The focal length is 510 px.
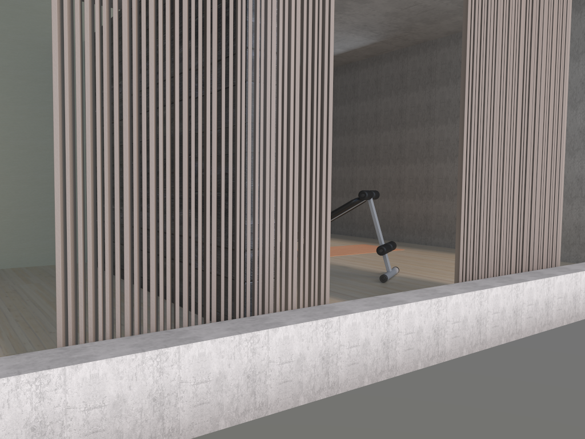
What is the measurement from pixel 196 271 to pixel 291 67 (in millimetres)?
1458

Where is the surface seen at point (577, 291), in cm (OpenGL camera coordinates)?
(176, -45, -314)

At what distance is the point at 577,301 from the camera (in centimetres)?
315

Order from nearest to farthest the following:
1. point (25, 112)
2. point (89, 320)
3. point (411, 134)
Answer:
point (89, 320)
point (25, 112)
point (411, 134)

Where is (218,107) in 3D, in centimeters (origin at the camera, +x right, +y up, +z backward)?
(-40, 60, -273)

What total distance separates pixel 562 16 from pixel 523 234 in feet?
4.71

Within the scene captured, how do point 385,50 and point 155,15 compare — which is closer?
point 155,15

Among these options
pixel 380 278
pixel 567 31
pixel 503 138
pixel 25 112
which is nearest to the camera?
pixel 503 138

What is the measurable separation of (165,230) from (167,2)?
190 cm

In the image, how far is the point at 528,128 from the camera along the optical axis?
3.09 m

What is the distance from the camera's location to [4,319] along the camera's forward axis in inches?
112

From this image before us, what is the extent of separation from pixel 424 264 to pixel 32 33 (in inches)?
170

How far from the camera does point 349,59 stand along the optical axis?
25.9 ft

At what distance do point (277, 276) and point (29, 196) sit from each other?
3.56 m

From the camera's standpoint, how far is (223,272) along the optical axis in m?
1.89

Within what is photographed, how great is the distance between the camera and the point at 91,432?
1438 millimetres

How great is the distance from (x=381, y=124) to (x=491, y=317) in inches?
211

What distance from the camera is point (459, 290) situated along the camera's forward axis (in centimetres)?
252

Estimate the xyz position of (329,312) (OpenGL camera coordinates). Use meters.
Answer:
(0.15, -0.37, -2.02)

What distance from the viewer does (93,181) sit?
63.9 inches

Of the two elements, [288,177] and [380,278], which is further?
[380,278]

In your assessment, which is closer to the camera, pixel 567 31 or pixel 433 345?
pixel 433 345

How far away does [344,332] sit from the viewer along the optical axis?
1.99m
